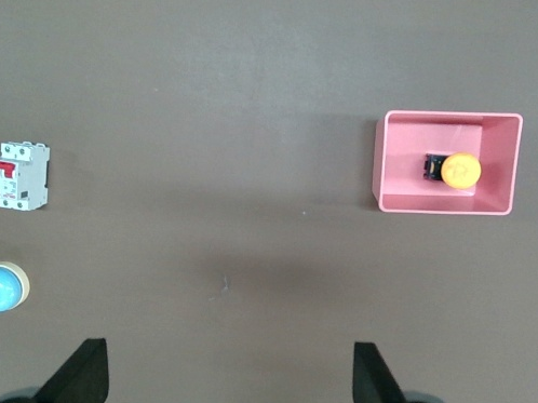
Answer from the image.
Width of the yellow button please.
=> To grasp the yellow button, the gripper must open about 0.040 m.
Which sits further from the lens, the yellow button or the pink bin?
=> Given the pink bin and the yellow button, the farther one from the lens is the pink bin.
